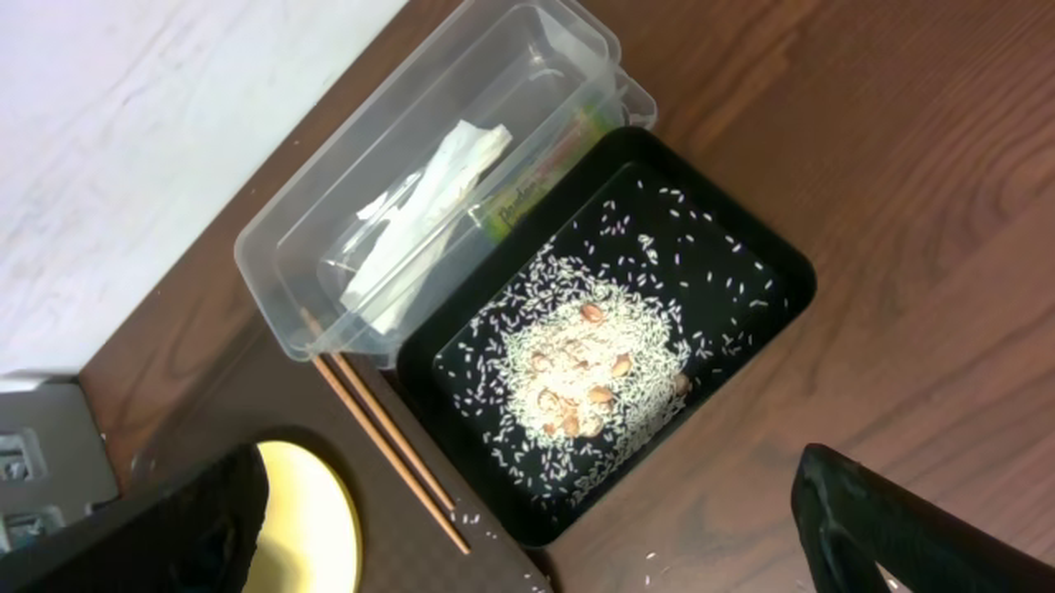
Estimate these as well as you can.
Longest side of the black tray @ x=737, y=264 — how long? At its longest, the black tray @ x=737, y=264 measures roughly 11.3 inches.
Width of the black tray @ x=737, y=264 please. Measured across, the black tray @ x=737, y=264 comes to 7.5 inches.
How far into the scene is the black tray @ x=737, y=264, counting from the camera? The camera sees the black tray @ x=737, y=264 at a depth of 15.1 inches.
